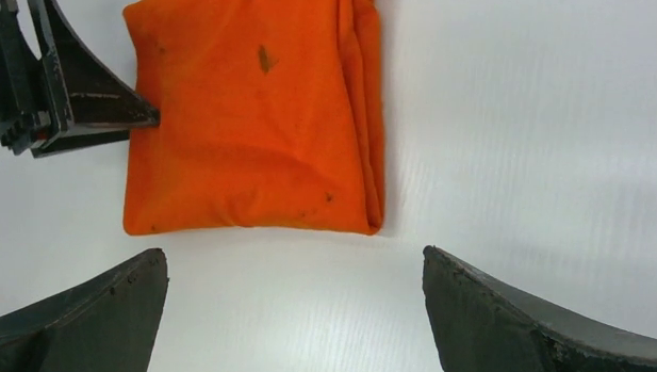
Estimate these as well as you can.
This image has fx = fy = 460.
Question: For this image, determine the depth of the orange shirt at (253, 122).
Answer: 0.309 m

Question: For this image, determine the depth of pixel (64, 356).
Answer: 0.080 m

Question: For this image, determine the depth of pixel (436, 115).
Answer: 0.269 m

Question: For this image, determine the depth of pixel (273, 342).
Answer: 0.318 m

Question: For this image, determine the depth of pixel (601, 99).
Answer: 0.228 m

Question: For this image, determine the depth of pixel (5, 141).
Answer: 0.318 m

